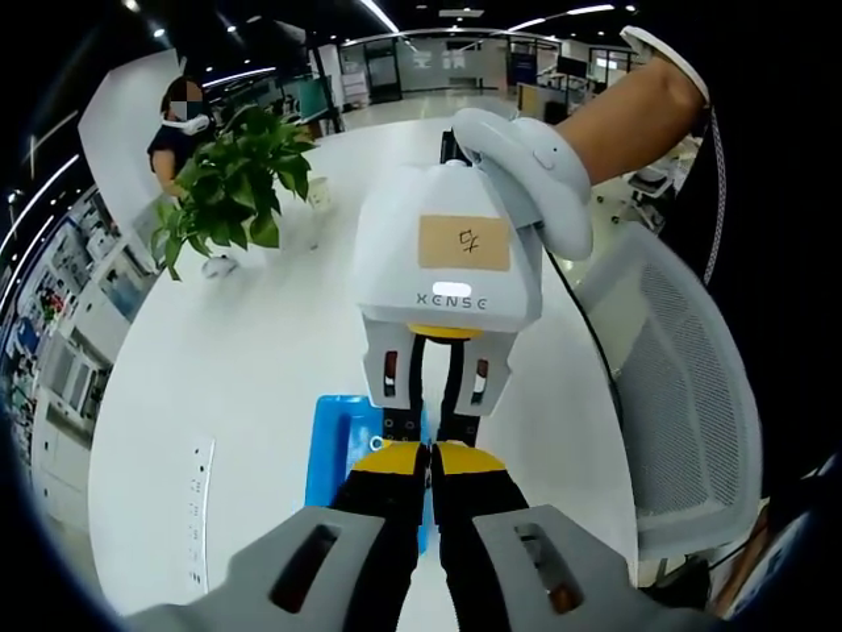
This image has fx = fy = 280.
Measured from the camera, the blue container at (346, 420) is 31.8 cm away.
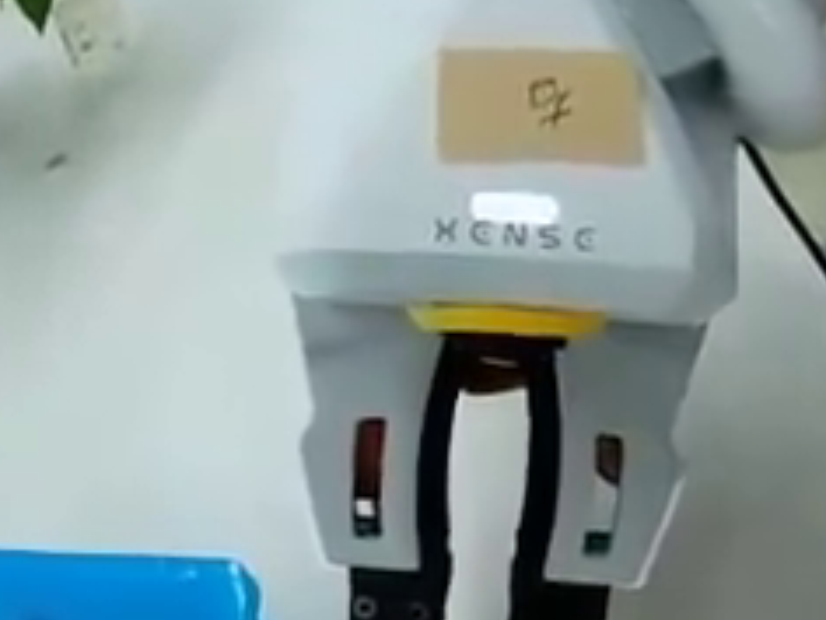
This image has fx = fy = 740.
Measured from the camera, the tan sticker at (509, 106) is 8.6 cm away.
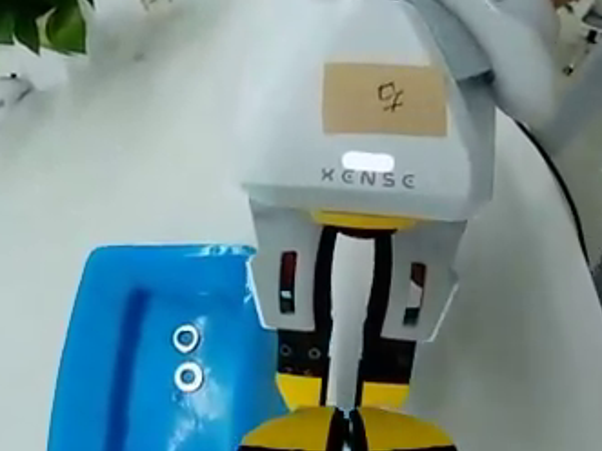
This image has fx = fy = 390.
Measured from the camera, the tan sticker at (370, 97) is 8.1 cm away.
